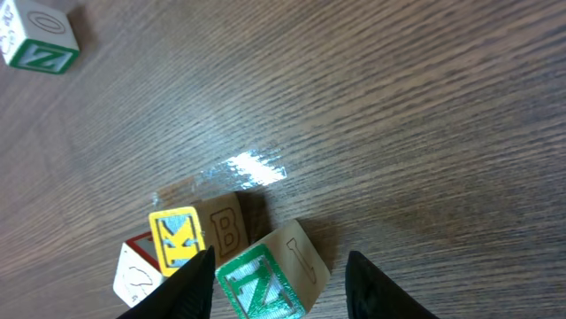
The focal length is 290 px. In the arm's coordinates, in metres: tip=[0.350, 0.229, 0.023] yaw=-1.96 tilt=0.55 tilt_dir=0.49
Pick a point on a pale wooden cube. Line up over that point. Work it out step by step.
Pale wooden cube: at (274, 278)
Spot straight below the gripper: (297, 247)
Gap right in the picture ~ -0.004 m
Gap up in the picture ~ -0.008 m
Picture right, in the arm's axes = (cos(yaw), sin(yaw)) = (cos(-1.96), sin(-1.96)) = (-0.379, -0.925)
Picture up, in the arm's axes = (-sin(yaw), cos(yaw)) = (0.925, -0.379)
Move = gap right * picture right + gap up * picture up = -0.004 * (-0.379, -0.925) + (-0.008) * (0.925, -0.379) = (-0.006, 0.007) m
Goal = tip + move = (0.350, 0.229) + (-0.006, 0.007) = (0.344, 0.236) m
Length of the move = sqrt((-0.006)**2 + 0.007**2) = 0.009 m
Lined up before the move (within 0.02 m)? 0.009 < 0.02, so yes
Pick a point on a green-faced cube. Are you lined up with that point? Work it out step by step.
Green-faced cube: at (38, 42)
Spot straight below the gripper: (297, 247)
Gap right in the picture ~ -0.166 m
Gap up in the picture ~ 0.096 m
Picture right, in the arm's axes = (cos(yaw), sin(yaw)) = (cos(-1.96), sin(-1.96)) = (-0.379, -0.925)
Picture up, in the arm's axes = (-sin(yaw), cos(yaw)) = (0.925, -0.379)
Move = gap right * picture right + gap up * picture up = -0.166 * (-0.379, -0.925) + 0.096 * (0.925, -0.379) = (0.152, 0.117) m
Goal = tip + move = (0.350, 0.229) + (0.152, 0.117) = (0.502, 0.346) m
Length of the move = sqrt(0.152**2 + 0.117**2) = 0.192 m
Lined up (within 0.02 m)? 0.192 >= 0.02, so no
